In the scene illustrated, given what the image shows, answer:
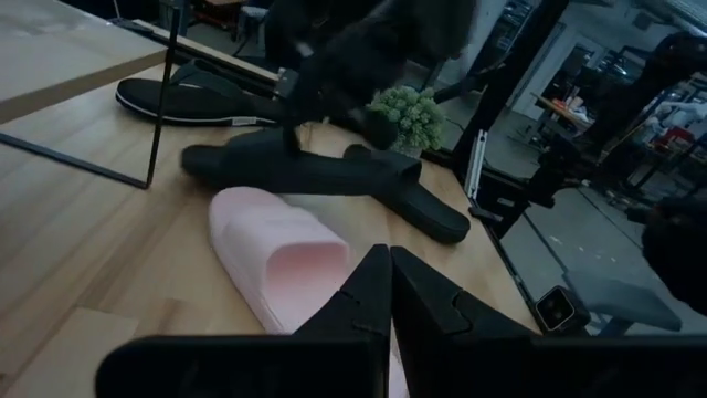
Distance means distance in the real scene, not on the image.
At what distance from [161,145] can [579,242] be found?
3.61 metres

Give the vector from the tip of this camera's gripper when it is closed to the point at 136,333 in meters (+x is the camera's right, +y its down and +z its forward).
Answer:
(-0.168, 0.075, 0.145)

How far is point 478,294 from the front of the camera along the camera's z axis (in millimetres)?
465

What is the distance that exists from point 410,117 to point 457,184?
0.22 meters

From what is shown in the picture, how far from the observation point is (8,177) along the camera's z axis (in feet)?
1.02

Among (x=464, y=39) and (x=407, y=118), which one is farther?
(x=407, y=118)

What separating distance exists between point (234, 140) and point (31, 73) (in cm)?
21.0

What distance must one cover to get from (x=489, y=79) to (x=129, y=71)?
667mm

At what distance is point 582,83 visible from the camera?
4565mm

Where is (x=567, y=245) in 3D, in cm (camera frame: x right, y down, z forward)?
(180.4, 37.2, 303.1)

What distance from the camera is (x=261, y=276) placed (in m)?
0.29

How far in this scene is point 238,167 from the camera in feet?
1.29

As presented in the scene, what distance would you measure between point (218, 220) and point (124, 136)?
0.20m

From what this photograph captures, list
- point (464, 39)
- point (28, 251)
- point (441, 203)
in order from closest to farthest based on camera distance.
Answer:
point (28, 251) < point (464, 39) < point (441, 203)

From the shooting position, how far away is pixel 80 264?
27.7 cm

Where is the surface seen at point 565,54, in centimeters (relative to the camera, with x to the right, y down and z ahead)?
(270.5, -190.9, 458.0)

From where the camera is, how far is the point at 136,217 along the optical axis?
1.105ft

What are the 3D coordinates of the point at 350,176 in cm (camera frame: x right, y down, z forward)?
(-0.6, -3.0, 40.9)

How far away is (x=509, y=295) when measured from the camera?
1.613 feet

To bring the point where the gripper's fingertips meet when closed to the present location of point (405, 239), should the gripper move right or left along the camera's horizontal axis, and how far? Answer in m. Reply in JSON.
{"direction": "right", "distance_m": 0.060}

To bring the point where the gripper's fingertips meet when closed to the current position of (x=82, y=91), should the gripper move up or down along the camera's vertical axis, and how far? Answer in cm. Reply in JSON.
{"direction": "up", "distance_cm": 8.9}

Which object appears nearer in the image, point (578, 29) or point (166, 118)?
point (166, 118)

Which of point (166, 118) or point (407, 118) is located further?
point (407, 118)

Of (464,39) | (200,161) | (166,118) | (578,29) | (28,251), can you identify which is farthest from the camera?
(578,29)

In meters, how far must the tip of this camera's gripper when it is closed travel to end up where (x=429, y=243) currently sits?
0.42

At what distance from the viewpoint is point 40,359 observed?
219mm

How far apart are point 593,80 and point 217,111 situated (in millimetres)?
5330
